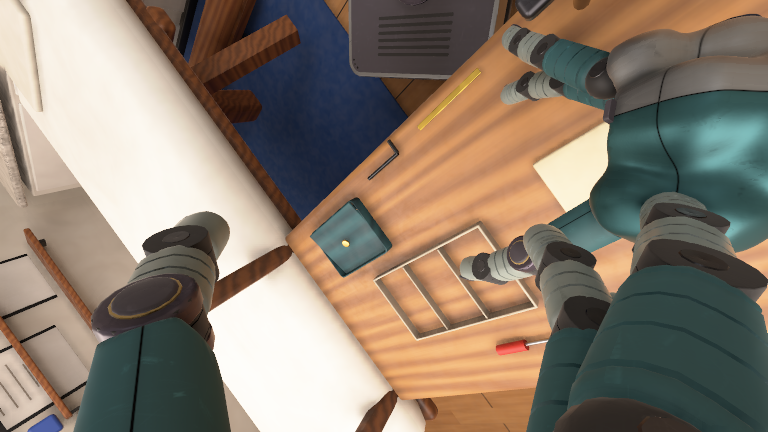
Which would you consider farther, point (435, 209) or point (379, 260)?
point (379, 260)

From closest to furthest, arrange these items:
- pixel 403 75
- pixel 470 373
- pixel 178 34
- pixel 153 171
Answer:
pixel 470 373, pixel 153 171, pixel 403 75, pixel 178 34

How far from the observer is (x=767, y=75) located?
0.136m

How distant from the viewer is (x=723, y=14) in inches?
11.72

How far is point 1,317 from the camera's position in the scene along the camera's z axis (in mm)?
2002

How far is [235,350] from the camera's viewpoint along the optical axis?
1087 mm

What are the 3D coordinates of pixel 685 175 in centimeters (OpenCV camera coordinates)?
(17.4, -2.3, 16.4)

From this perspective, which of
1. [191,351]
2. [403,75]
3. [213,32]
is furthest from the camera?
[213,32]

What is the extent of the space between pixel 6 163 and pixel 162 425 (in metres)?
3.134

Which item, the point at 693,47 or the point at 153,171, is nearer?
the point at 693,47

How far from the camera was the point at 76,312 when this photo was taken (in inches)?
94.88

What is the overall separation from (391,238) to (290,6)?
1474 millimetres

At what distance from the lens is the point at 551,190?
16.96 inches

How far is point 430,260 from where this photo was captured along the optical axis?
1.963ft

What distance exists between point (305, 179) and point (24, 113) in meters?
1.712

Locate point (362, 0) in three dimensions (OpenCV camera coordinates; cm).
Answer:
(-7.6, -76.2, 100.6)

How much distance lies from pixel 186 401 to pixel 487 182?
0.475m

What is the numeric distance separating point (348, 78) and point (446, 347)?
51.40 inches

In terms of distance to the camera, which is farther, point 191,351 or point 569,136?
point 569,136

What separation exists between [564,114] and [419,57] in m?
0.725

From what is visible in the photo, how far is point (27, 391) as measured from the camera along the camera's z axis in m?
2.065

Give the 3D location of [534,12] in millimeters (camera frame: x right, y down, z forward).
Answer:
(104, -140, 196)

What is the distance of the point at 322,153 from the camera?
1.701 meters
